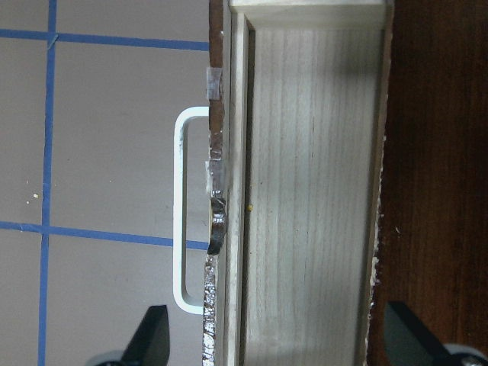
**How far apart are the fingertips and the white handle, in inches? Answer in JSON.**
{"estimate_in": 5.8}

